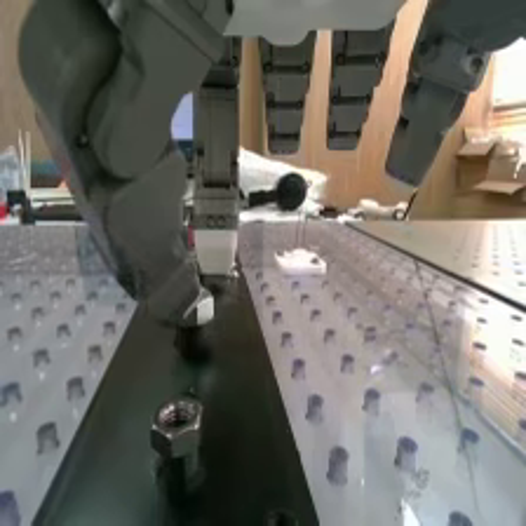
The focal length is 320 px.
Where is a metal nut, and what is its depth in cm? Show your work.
Pixel: (177, 428)
Edge pixels: (151, 428), (200, 428)
Span in the image = 200 − 151 = 49 px
Physical span ≈ 1.3 cm
Distance from the camera = focal length × physical span / span in the image = 320 × 1.3 / 49 = 8.5 cm
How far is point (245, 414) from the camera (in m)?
0.111
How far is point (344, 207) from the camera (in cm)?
279.5
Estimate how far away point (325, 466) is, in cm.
10.3
